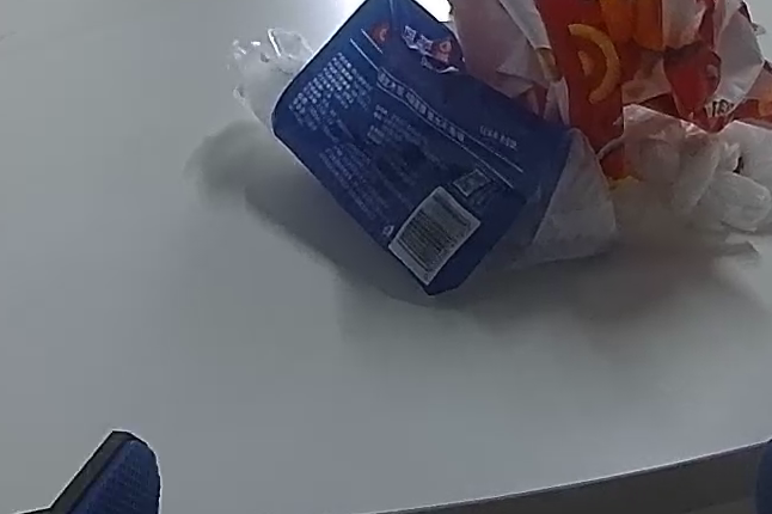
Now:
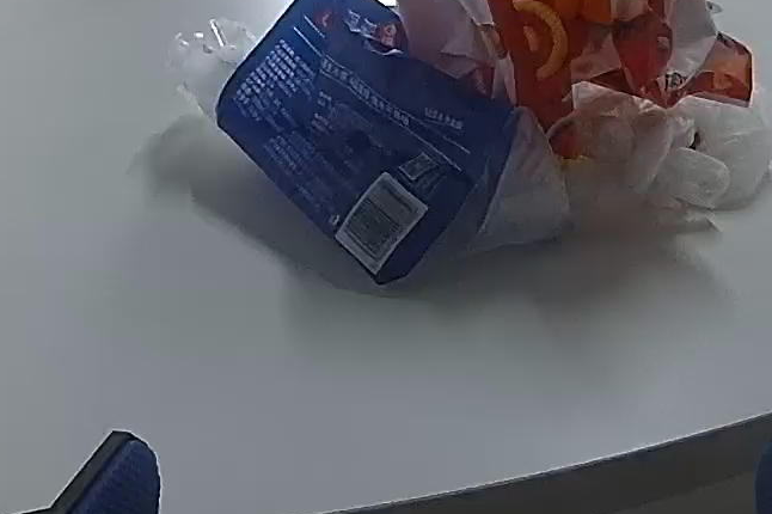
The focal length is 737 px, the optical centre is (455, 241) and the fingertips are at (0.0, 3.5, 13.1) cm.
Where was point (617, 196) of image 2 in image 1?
[662, 217]
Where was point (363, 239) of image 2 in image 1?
[416, 250]
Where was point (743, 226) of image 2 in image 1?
out of view
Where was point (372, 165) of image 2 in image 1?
[426, 179]
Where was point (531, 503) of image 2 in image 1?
[553, 513]
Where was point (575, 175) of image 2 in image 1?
[623, 195]
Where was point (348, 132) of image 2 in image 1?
[403, 145]
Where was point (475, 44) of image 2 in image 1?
[530, 65]
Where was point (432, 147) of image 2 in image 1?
[485, 164]
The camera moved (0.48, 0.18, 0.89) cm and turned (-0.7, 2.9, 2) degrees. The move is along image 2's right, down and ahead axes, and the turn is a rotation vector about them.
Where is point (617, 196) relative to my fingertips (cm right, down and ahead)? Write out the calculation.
In image 1: (662, 217)
Lens distortion: small
Corrected for the turn = (662, 217) rotated by (0.7, -2.9, -2) degrees = (621, 202)
Shift in y = 202 - 196 = 6 px, too small to triangulate
Depth ≈ 30.7 cm
Right of the camera = (x - centre x) * depth / focal length = (617 - 455) * 30.7 / 737 = 6.7 cm
Down from the camera = (y - centre y) * depth / focal length = (196 - 241) * 30.7 / 737 = -1.9 cm
From the fingertips = (right, down, depth) - fingertips = (6.7, -1.9, 30.7) - (0.0, 3.5, 13.1) = (6.7, -5.4, 17.6) cm
Would the fingertips close on that exact spot? no
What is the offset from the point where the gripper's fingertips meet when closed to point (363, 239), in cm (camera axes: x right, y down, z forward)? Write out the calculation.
In image 1: (416, 250)
Lens distortion: small
Corrected for the turn = (416, 250) rotated by (0.7, -2.9, -2) degrees = (379, 243)
Shift in x = 379 - 363 = 16 px
Pixels from centre = 379 - 455 = -76 px
Depth = (focal length * move right - pixels from centre * move ahead) / shift = (737 * 0.48 - (-76) * 0.89) / 16 = (353.76 - (-67.64)) / 16 = 421.4 / 16 = 26.3 cm
Right of the camera = (x - centre x) * depth / focal length = (363 - 455) * 26.3 / 737 = -3.3 cm
Down from the camera = (y - centre y) * depth / focal length = (239 - 241) * 26.3 / 737 = -0.1 cm
From the fingertips = (right, down, depth) - fingertips = (-3.3, -0.1, 26.3) - (0.0, 3.5, 13.1) = (-3.3, -3.6, 13.2) cm
Would the fingertips close on that exact spot? no
